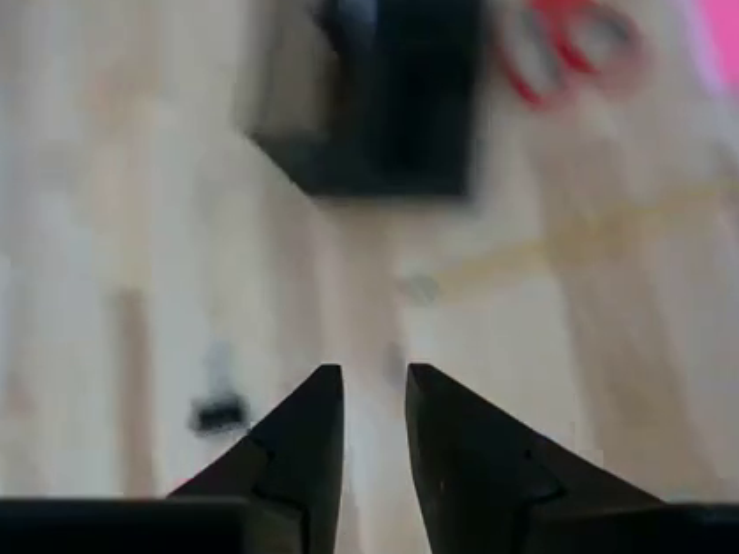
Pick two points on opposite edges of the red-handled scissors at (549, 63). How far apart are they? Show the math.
True size ≈ 7.3 cm
Edge pixels: (522, 98), (599, 1)
Apparent size = √((599 - 522)² + (98 - 1)²) = 124 px
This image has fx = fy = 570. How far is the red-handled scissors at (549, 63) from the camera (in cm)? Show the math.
Distance = focal length · true size / apparent size = 570 · 7.3 / 124 = 33.6 cm
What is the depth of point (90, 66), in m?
0.463
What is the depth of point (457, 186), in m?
0.343
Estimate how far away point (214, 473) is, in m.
0.065
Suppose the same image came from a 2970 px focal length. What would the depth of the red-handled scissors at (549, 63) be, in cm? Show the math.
Distance = focal length · true size / apparent size = 2970 · 7.3 / 124 = 174.8 cm
